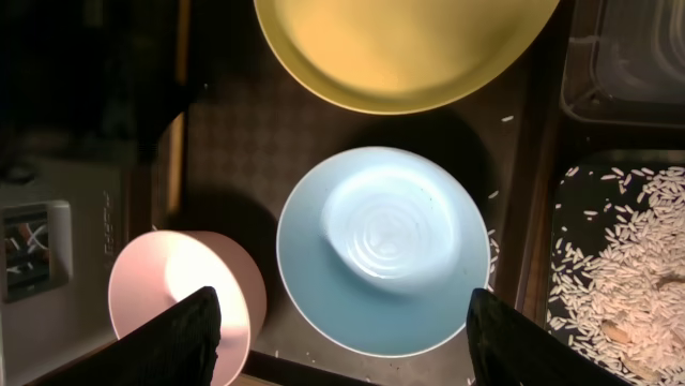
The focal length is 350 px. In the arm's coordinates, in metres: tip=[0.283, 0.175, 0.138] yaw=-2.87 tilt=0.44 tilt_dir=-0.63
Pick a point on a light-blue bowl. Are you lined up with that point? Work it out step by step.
Light-blue bowl: at (383, 246)
Where the gripper would land: (401, 226)
Offset right in the image ≈ -0.011 m
Offset up in the image ≈ -0.014 m
Image right, in the arm's axes = (cos(yaw), sin(yaw)) = (cos(-2.87), sin(-2.87)) = (-0.963, -0.268)
Image up, in the arm's axes = (-sin(yaw), cos(yaw)) = (0.268, -0.963)
Move = offset right × image right + offset up × image up = -0.011 × (-0.963, -0.268) + (-0.014) × (0.268, -0.963) = (0.007, 0.016) m
Goal = tip + move = (0.283, 0.175) + (0.007, 0.016) = (0.290, 0.191) m
Length of the move = √(0.007² + 0.016²) = 0.017 m
Lined up (within 0.02 m)? 0.017 < 0.02, so yes
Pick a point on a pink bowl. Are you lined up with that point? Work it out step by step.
Pink bowl: at (169, 263)
Where the gripper would land: (401, 226)
Offset right in the image ≈ -0.189 m
Offset up in the image ≈ -0.042 m
Image right, in the arm's axes = (cos(yaw), sin(yaw)) = (cos(-2.87), sin(-2.87)) = (-0.963, -0.268)
Image up, in the arm's axes = (-sin(yaw), cos(yaw)) = (0.268, -0.963)
Move = offset right × image right + offset up × image up = -0.189 × (-0.963, -0.268) + (-0.042) × (0.268, -0.963) = (0.171, 0.091) m
Goal = tip + move = (0.283, 0.175) + (0.171, 0.091) = (0.454, 0.266) m
Length of the move = √(0.171² + 0.091²) = 0.194 m
Lined up (within 0.02 m)? 0.194 ≥ 0.02, so no
